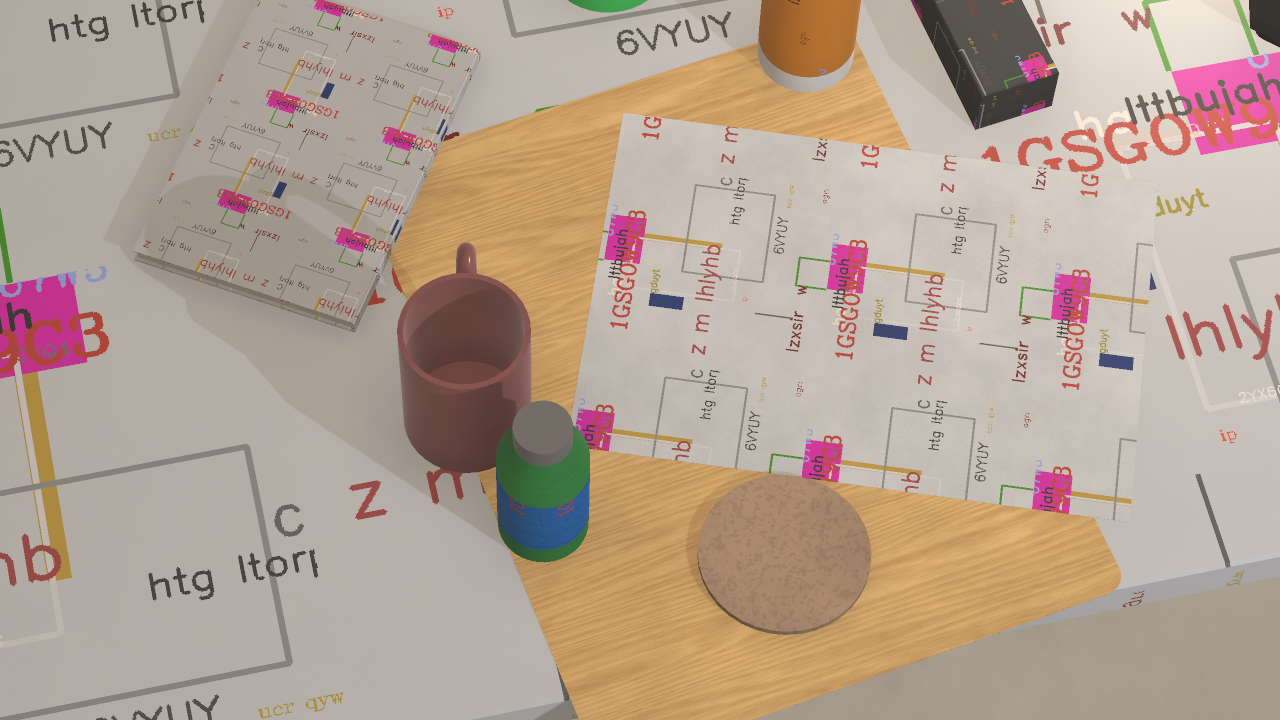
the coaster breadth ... 0.09 m
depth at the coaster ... 1.86 m
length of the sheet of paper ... 0.30 m
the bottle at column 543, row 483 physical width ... 0.05 m
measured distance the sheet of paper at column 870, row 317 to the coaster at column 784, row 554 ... 0.15 m
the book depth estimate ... 1.96 m
